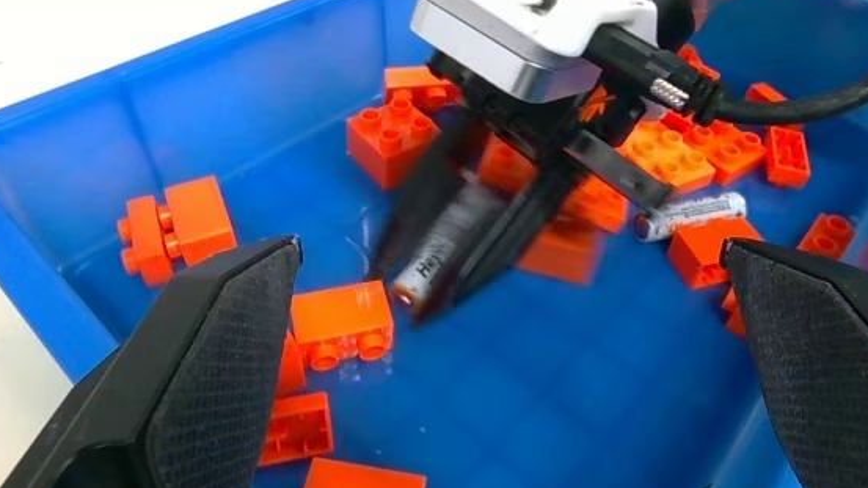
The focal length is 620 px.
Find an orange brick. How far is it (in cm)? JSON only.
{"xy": [388, 137], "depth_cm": 25.6}
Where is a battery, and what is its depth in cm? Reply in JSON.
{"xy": [653, 226], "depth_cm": 23.6}
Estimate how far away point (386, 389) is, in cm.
19.9
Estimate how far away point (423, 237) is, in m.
0.218
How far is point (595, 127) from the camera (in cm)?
19.7
